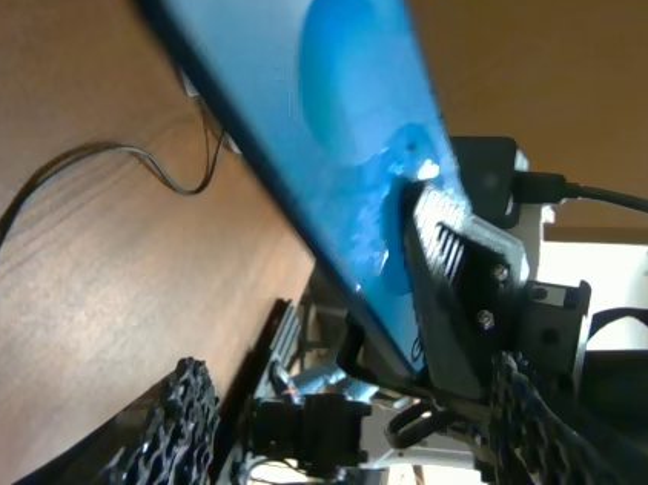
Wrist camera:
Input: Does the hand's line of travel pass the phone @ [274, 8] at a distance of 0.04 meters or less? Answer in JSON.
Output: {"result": false}
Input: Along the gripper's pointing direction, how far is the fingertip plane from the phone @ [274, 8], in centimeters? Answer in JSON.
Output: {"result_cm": 3.5}
